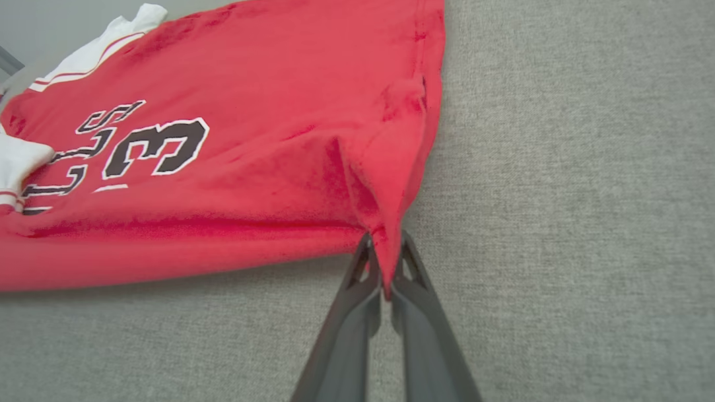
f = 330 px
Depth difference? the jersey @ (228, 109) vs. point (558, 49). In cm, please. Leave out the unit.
4.1
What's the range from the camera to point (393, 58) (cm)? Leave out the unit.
18.5
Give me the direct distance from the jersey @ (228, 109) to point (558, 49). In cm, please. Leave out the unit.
18.7
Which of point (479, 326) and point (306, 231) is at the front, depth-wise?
point (479, 326)
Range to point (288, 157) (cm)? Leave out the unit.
14.7
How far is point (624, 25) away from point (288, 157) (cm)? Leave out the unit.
18.2
